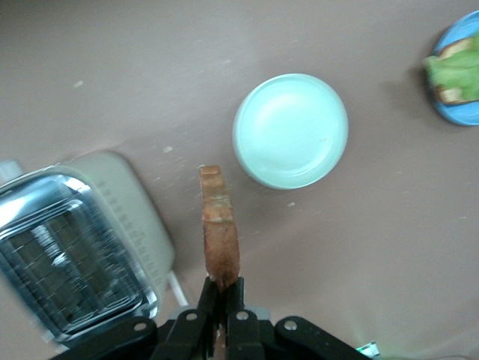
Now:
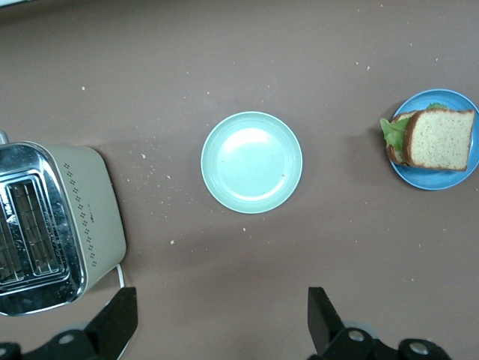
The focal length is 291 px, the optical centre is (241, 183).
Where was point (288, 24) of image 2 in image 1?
out of view
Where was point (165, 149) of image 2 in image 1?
[192, 136]
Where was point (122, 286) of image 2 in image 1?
[177, 287]
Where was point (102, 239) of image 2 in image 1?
[156, 251]
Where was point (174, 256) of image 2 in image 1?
hidden
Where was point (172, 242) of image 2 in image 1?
hidden
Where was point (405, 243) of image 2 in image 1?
[454, 183]
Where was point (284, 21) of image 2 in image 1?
out of view
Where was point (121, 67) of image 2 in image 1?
[120, 49]
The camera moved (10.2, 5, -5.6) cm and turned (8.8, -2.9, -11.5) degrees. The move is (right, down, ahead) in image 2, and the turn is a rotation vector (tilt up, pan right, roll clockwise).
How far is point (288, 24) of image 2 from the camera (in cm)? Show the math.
In image 1: out of view, so can't triangulate
Depth by eye: about 56.7 cm
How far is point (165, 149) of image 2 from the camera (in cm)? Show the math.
In image 1: (192, 136)
Lens distortion: small
Corrected for the turn = (192, 136) rotated by (-8.8, 2.9, 11.5) degrees = (213, 174)
Parallax in x = 213 - 165 = 48 px
Pixels from centre = 213 - 241 = -28 px
Depth = (focal length * move right - pixels from centre * move ahead) / parallax = (291 * 10.2 - (-28) * (-5.6)) / 48 = (2968.2 - 156.8) / 48 = 2811.4 / 48 = 58.6 cm
